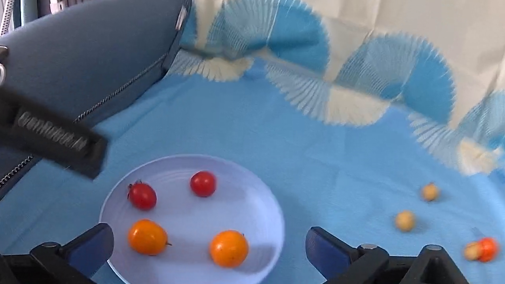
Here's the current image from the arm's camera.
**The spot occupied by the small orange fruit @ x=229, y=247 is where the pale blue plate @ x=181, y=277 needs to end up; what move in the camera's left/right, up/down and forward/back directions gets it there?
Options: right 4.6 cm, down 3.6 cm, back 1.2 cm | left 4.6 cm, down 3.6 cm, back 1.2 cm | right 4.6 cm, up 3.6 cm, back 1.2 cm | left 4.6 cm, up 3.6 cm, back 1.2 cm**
right 4.6 cm, up 3.6 cm, back 1.2 cm

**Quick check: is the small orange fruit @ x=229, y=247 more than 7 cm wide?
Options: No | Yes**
No

